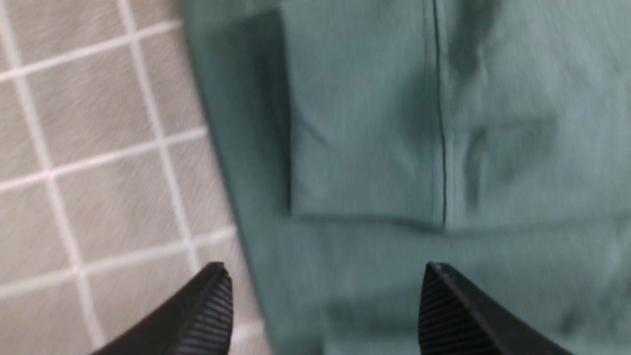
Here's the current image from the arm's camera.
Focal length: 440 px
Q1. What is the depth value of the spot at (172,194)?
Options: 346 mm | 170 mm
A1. 170 mm

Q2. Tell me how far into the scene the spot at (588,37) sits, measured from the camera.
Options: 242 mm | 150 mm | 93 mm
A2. 150 mm

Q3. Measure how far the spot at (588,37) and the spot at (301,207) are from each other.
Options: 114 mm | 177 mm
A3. 114 mm

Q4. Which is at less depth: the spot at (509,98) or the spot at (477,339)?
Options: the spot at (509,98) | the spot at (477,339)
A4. the spot at (477,339)

